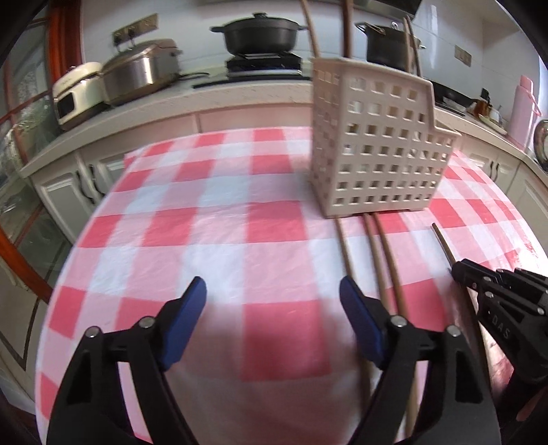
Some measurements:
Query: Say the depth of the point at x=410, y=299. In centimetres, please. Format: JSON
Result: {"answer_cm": 14.0}
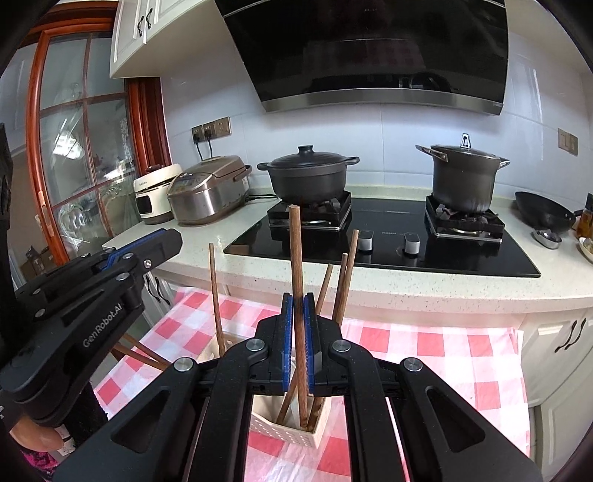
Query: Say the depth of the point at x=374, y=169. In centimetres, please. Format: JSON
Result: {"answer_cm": 84.2}
